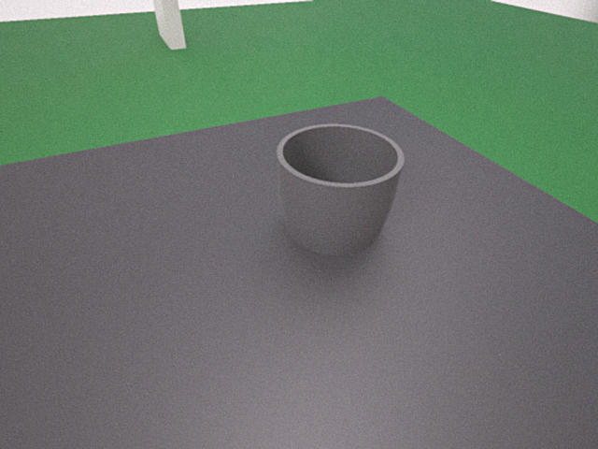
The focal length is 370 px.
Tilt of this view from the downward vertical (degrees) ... 50°
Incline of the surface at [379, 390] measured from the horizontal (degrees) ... 0°
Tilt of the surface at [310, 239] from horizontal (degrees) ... 80°
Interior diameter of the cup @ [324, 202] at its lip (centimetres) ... 7.2 cm
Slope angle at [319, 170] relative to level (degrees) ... 84°
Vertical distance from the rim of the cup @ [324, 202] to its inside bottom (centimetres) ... 5.3 cm
